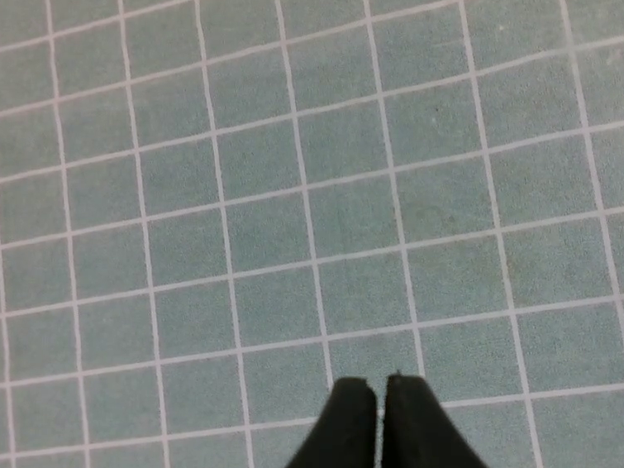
How far does the surface at column 267, row 304 lie from the point of view of this shot (cm)? Answer in a sentence.
=> The depth of the surface at column 267, row 304 is 38.7 centimeters.
Are the camera and the surface at column 245, row 318 separated by more than 30 centimeters? (yes/no)
=> yes
How far into the scene is the surface at column 107, row 18, counting from the camera (cm)? Answer in a sentence.
=> The surface at column 107, row 18 is at a depth of 44.0 centimeters.
How far away from the viewer does the surface at column 40, row 162 sit (cm)? Answer in a sentence.
=> The estimated depth of the surface at column 40, row 162 from the camera is 44.2 centimeters.
Is the surface at column 265, row 173 nearer the camera than the surface at column 621, row 283 is? (yes/no)
=> no
